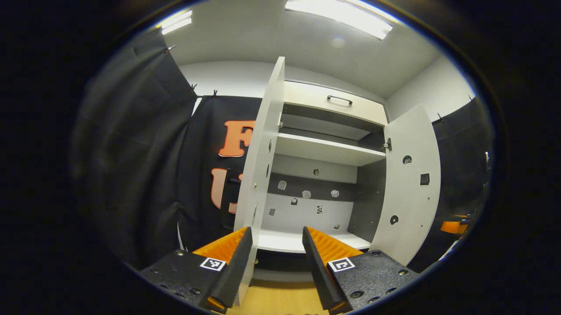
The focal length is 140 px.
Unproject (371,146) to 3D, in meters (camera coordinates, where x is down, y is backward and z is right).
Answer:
(-0.028, -0.220, 0.172)

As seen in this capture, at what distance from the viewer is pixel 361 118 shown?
0.605 feet

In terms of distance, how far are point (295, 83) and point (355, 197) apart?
0.899ft

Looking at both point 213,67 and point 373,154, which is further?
point 213,67

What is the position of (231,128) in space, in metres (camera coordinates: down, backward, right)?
(-0.085, -0.320, -0.117)

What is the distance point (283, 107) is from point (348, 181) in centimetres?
20.7

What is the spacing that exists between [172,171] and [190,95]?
22.1cm

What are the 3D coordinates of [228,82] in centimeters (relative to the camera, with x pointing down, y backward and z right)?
(-45.5, -58.5, -26.5)

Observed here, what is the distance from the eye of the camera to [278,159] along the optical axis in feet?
0.89

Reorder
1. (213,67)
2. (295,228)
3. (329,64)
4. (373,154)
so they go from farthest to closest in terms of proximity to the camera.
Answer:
(213,67), (329,64), (295,228), (373,154)

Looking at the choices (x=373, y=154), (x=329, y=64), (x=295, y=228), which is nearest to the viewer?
(x=373, y=154)

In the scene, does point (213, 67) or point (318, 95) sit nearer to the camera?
point (318, 95)

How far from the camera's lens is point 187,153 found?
28.1 cm

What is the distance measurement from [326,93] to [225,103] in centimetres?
27.1

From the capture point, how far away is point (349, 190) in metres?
0.26

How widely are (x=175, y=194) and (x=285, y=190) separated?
0.26 metres

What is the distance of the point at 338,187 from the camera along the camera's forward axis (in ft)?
0.86

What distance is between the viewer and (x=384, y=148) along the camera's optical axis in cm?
17.7

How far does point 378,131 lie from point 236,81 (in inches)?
26.70

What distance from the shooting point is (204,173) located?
296 mm

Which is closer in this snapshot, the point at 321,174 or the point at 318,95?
the point at 318,95

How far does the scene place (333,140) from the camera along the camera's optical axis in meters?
0.28

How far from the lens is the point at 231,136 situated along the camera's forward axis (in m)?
0.32
